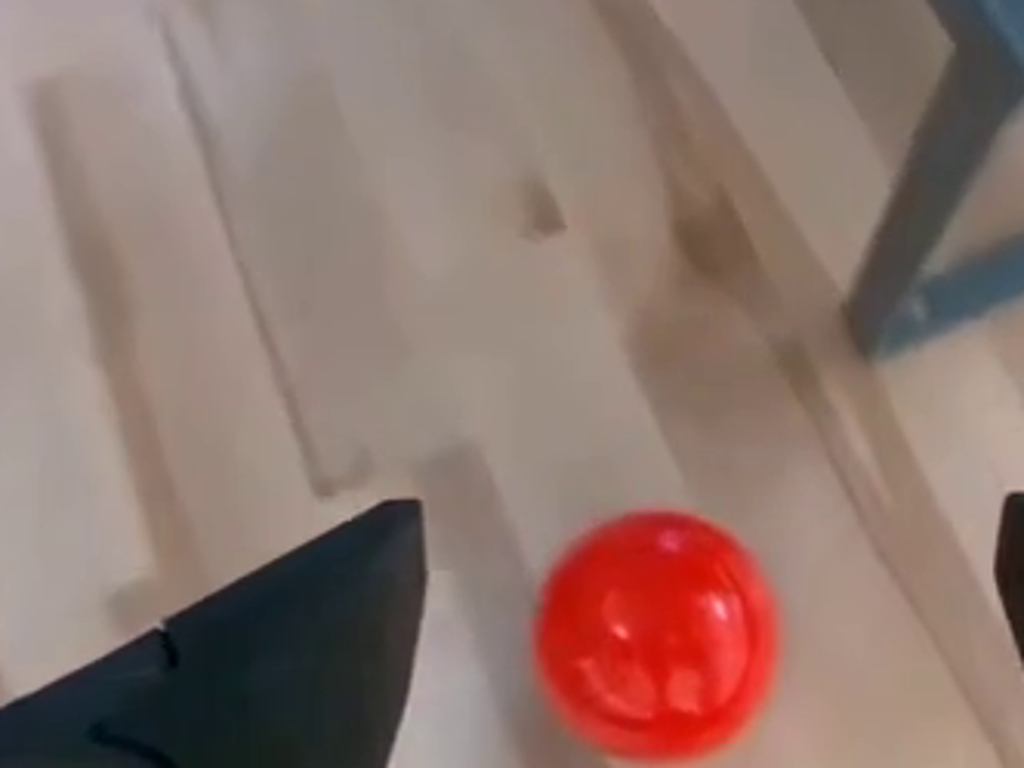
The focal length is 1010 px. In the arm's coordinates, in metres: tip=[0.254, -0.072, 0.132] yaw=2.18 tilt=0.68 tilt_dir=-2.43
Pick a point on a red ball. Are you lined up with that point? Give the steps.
Red ball: at (658, 621)
Spot straight below the gripper: (731, 627)
Error right in the image ≈ -0.015 m
Error up in the image ≈ 0.001 m
Image right, in the arm's axes = (cos(yaw), sin(yaw)) = (cos(2.18), sin(2.18)) = (-0.572, 0.820)
Image up, in the arm's axes = (-sin(yaw), cos(yaw)) = (-0.820, -0.572)
Move = error right × image right + error up × image up = -0.015 × (-0.572, 0.820) + 0.001 × (-0.820, -0.572) = (0.008, -0.013) m
Target = tip + move = (0.254, -0.072) + (0.008, -0.013) = (0.262, -0.085) m
Length of the move = √(0.008² + (-0.013)²) = 0.015 m
Lined up (within 0.02 m)? 0.015 < 0.02, so yes
